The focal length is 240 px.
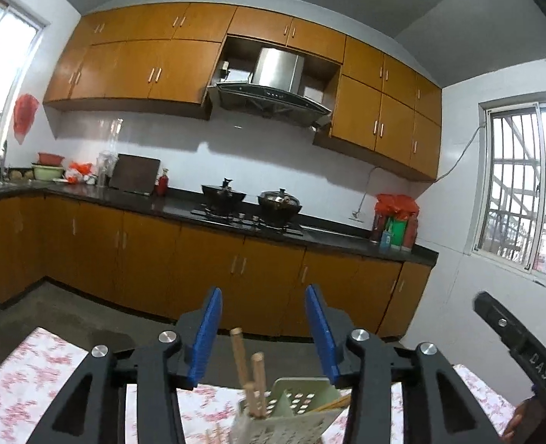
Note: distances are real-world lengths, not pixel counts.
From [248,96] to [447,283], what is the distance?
1.967 metres

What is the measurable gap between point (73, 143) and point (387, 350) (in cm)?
254.3

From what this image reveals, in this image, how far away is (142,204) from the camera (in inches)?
52.03

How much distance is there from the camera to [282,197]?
1.539m

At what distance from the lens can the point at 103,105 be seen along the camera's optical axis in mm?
1405

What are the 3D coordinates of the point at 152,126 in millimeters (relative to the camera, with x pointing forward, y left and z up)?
(1674, 991, 808)

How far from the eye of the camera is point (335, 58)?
1451 mm

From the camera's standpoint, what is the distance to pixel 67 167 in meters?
1.497

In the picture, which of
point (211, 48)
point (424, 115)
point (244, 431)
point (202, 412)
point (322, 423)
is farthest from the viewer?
point (424, 115)

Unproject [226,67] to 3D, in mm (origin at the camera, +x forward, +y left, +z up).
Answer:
(1598, 361, 1251)

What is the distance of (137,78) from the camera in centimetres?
125.9

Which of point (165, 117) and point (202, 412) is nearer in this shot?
point (202, 412)

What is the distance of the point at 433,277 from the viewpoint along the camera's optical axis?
1576 millimetres

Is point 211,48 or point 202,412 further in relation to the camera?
point 211,48

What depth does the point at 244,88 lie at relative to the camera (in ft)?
4.387

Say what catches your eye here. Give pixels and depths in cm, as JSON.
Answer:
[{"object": "chopstick holder", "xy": [284, 419], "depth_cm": 19.6}]

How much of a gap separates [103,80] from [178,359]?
2026mm

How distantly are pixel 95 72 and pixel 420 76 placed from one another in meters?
2.780
